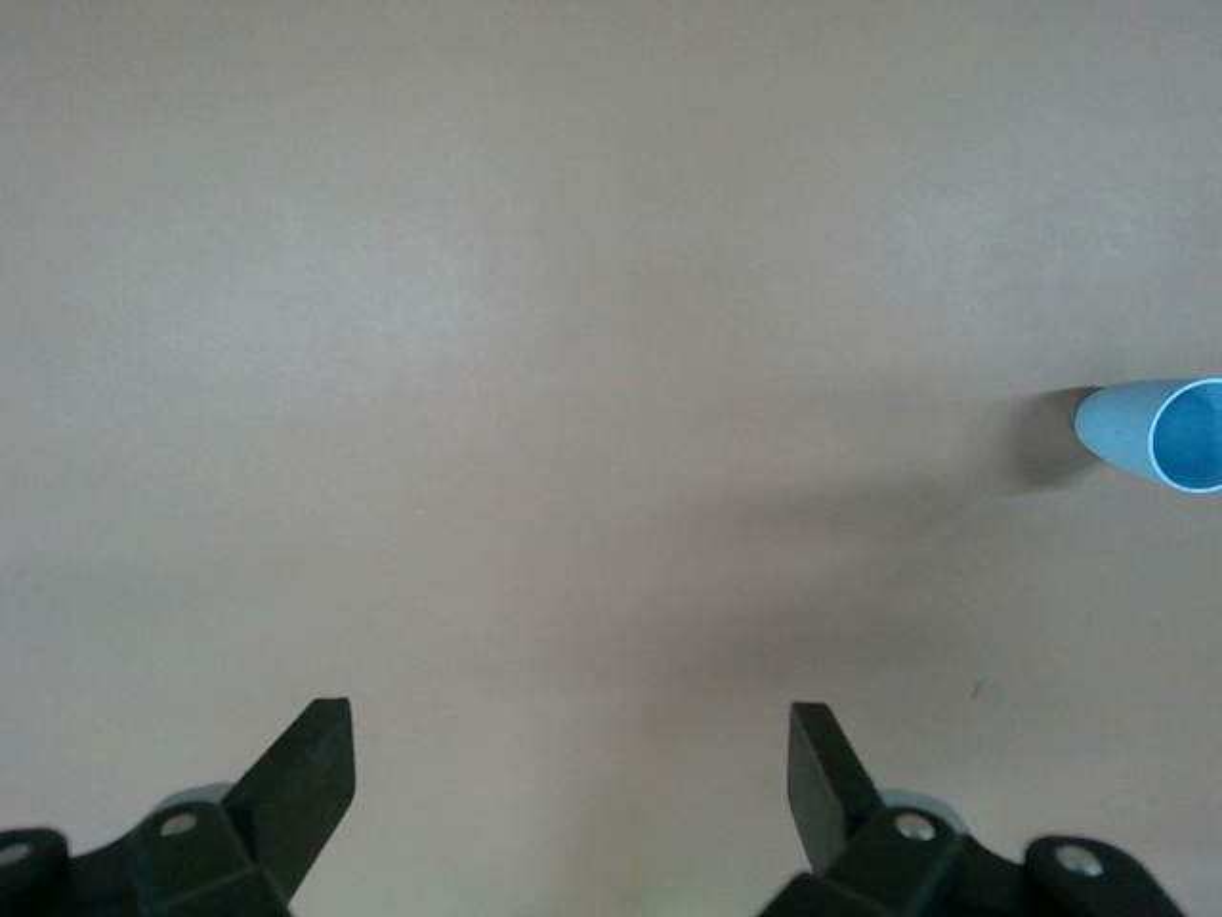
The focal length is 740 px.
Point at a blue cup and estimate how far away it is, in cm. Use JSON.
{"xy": [1180, 425], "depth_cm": 56.6}
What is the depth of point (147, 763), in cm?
64.4
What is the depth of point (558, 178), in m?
0.567
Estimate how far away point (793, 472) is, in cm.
60.4
